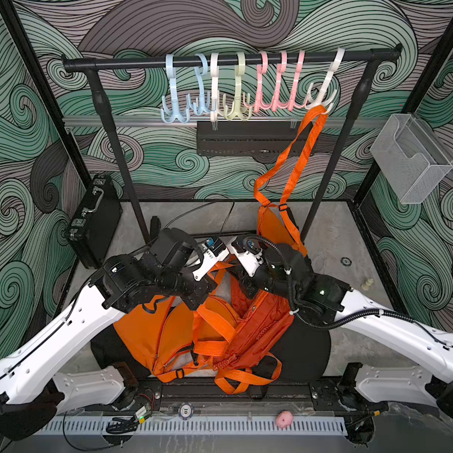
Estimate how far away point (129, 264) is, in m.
0.44
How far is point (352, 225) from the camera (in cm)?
116.8
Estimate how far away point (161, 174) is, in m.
1.19
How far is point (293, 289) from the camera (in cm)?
52.6
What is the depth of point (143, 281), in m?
0.42
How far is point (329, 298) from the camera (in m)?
0.51
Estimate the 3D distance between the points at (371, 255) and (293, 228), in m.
0.44
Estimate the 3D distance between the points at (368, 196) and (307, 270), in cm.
85.7
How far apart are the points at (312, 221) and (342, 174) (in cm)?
38.7
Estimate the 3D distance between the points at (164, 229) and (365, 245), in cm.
93.8
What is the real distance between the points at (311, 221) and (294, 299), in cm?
47.6
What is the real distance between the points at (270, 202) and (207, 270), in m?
0.45
